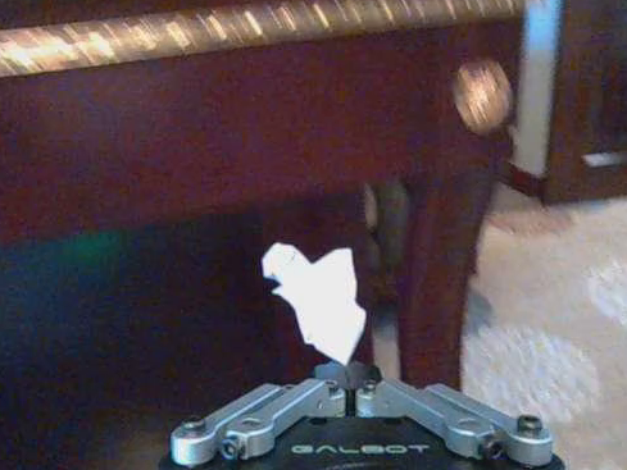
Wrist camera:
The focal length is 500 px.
The range from the camera to the spot at column 594, row 26 is 168.3 cm.
The z-distance from the camera to the spot at column 178, row 56 is 31.3 cm.
The spot at column 594, row 26 lies at a distance from the spot at column 468, row 126 of about 166.2 cm.
The spot at column 468, row 126 is at a depth of 37.7 cm.
